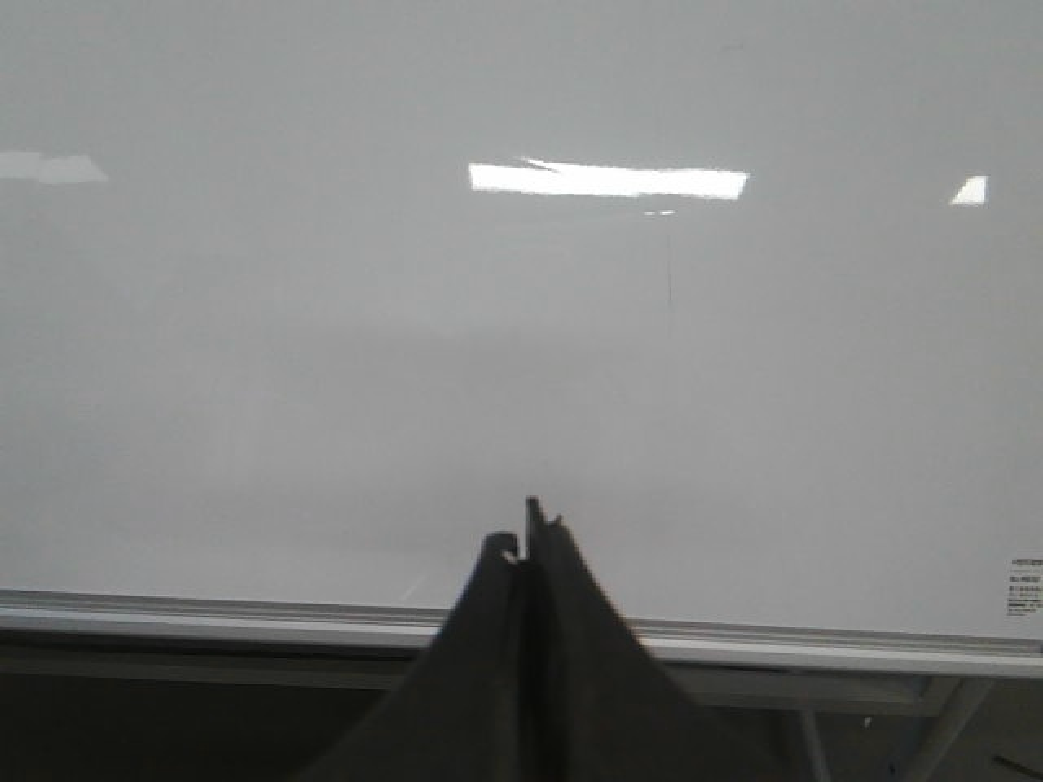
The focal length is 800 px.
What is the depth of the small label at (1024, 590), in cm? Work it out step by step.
Actual size ≈ 2.9 cm
Opposite edges: (1024, 557), (1024, 615)
Apparent size = 615 − 557 = 58 px
Distance = focal length × actual size / apparent size = 800 × 2.9 / 58 = 40.0 cm
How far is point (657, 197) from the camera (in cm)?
33.6
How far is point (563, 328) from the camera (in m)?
0.347
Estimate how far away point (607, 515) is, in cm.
37.2
